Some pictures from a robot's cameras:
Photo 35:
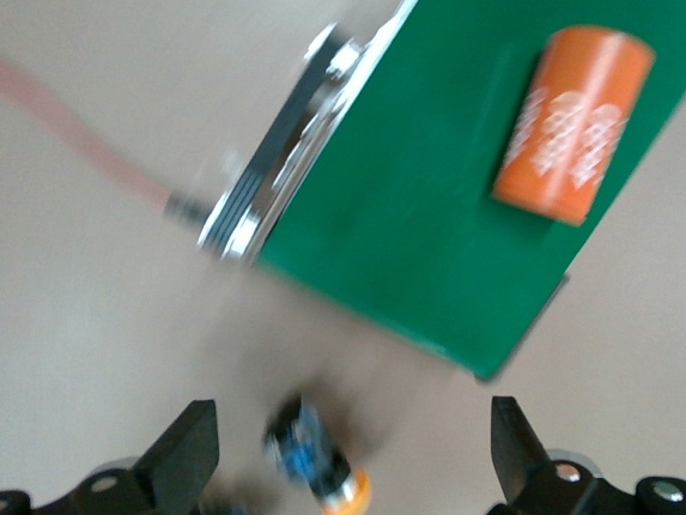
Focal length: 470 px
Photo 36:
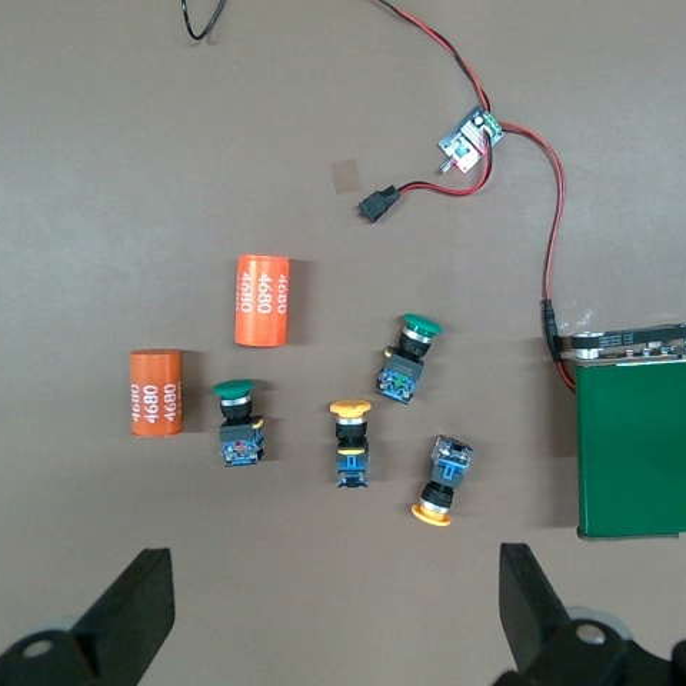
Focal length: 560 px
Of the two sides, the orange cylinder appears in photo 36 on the left.
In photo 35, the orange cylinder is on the right.
